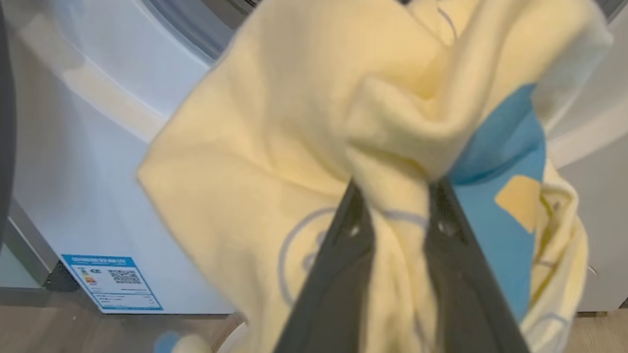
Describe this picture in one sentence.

A dark two-fingered gripper holds a pale yellow cloth with a blue patch in front of a white front-loading laundry machine standing on a wood-look floor.

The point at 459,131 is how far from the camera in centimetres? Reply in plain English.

I'd estimate 8.0 centimeters.

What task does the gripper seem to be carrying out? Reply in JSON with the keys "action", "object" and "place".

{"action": "holding up and moving a piece of fabric, likely loading or unloading laundry", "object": "pale yellow and blue cloth", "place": "in front of a white front-loading washer or dryer"}

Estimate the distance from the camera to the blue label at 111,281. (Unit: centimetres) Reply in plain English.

The blue label at 111,281 sits about 51.5 centimeters away.

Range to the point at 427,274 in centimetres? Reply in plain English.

Close to 7.8 centimeters.

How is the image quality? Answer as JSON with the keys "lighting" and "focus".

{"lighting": "adequate, with the scene clearly visible", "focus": "somewhat soft, with the gripper fingers blurry and the small print on the sticker hard to read"}

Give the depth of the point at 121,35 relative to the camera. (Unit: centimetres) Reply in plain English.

Somewhere near 30.5 centimeters.

